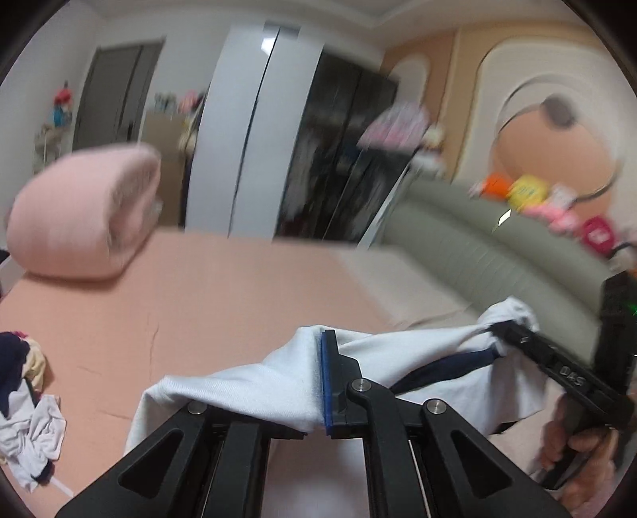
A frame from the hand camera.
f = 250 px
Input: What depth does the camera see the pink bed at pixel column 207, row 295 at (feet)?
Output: about 2.5 feet
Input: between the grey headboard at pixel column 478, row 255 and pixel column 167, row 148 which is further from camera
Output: pixel column 167, row 148
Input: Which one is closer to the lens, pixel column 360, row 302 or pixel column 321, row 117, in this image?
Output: pixel column 360, row 302
